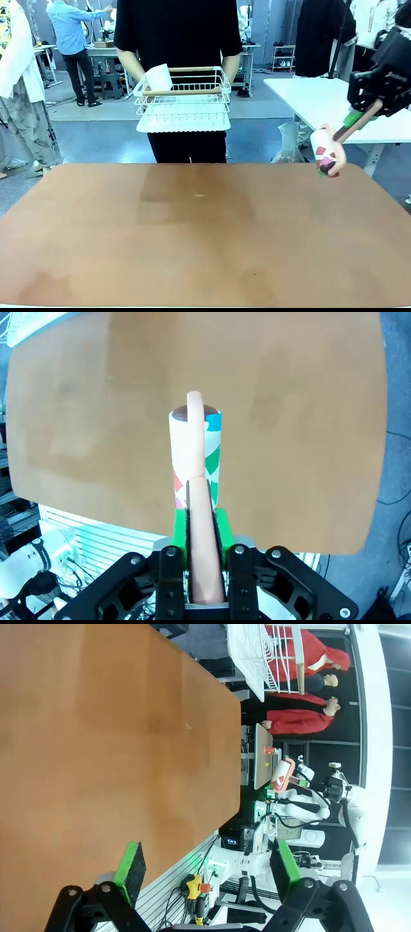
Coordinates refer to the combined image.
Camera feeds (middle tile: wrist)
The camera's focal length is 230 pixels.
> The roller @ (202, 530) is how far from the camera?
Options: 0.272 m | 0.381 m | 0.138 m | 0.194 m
0.138 m
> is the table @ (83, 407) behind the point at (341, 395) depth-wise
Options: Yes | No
Yes
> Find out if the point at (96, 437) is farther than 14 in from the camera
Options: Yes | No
Yes
